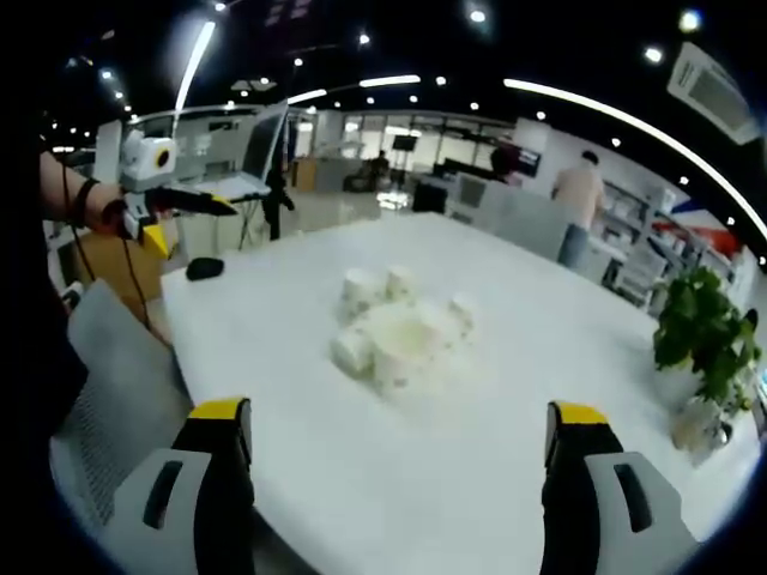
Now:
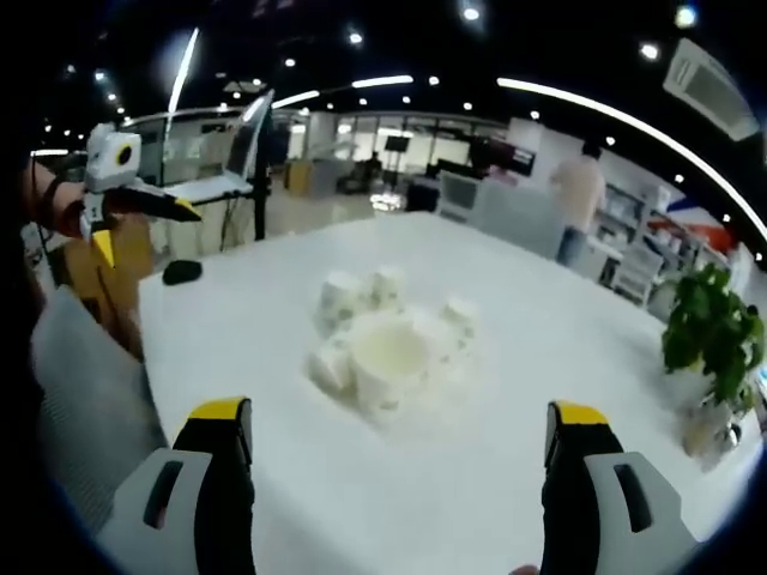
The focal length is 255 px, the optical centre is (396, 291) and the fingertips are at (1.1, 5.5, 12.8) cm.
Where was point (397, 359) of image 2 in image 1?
[409, 343]
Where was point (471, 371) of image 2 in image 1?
[473, 360]
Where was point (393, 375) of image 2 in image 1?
[405, 356]
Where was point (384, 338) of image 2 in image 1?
[397, 326]
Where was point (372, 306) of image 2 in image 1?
[386, 299]
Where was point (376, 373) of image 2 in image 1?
[393, 352]
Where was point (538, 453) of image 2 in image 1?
[539, 453]
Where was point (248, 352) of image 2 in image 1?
[274, 340]
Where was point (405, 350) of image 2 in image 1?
[416, 335]
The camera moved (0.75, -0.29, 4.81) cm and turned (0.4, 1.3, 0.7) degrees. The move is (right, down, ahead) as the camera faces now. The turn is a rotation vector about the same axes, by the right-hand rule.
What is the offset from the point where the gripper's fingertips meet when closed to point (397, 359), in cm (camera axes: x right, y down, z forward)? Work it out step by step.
Match in image 1: (409, 343)
Lens distortion: too large to triangulate
Depth by eye ≈ 21.7 cm
Right of the camera ≈ 0.1 cm
Down from the camera ≈ 6.0 cm
From the fingertips = (right, down, depth) − fingertips = (0.1, 6.0, 21.7) − (1.1, 5.5, 12.8) = (-1.0, 0.5, 8.9) cm
Would the fingertips close on that exact spot? no
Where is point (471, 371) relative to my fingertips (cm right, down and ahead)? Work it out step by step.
Match in image 1: (473, 360)
Lens distortion: too large to triangulate
Depth by eye ≈ 32.6 cm
Right of the camera ≈ 10.3 cm
Down from the camera ≈ 11.1 cm
From the fingertips = (right, down, depth) − fingertips = (10.3, 11.1, 32.6) − (1.1, 5.5, 12.8) = (9.2, 5.6, 19.8) cm
Would the fingertips close on that exact spot? no
